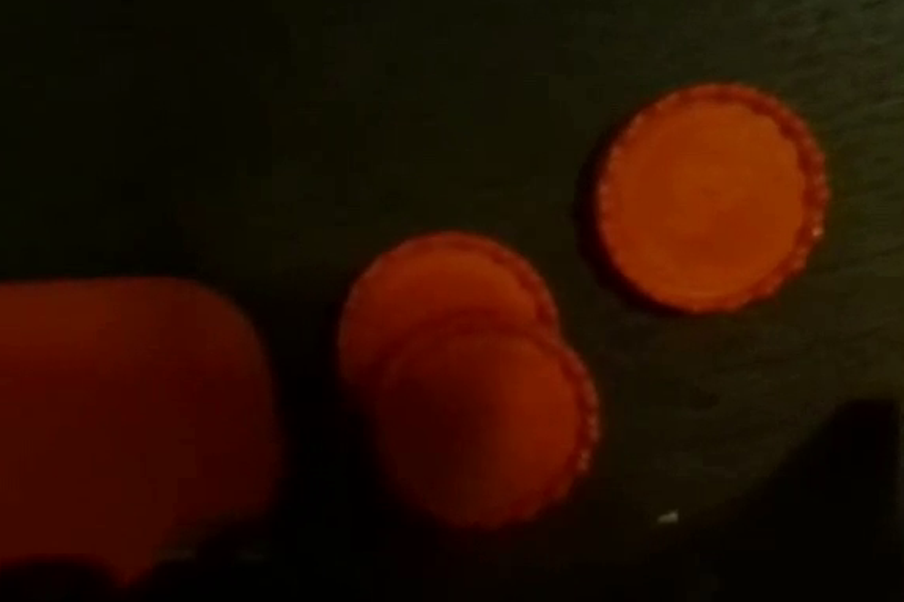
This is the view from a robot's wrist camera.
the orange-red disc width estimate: 0.033 m
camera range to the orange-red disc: 0.156 m
